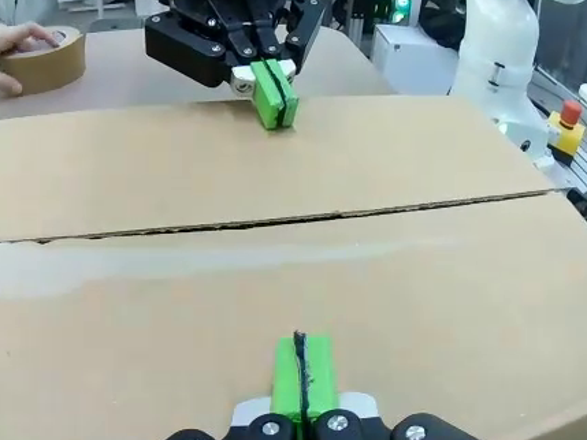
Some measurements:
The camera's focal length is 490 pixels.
Query: the depth at the tape roll at (45,62)?
Result: 51.3 centimetres
Query: In this picture, how far from the camera is the spot at (97,107)?
Result: 50.1 centimetres
Query: Given the spot at (444,219) and the spot at (355,278), return the one farther from the camera.
Result: the spot at (444,219)
Query: Who's farther from the camera here, the spot at (49,2) or the spot at (497,235)?
Result: the spot at (49,2)
Query: What depth would a depth sensor at the camera report for the spot at (125,140)?
Result: 25.5 centimetres
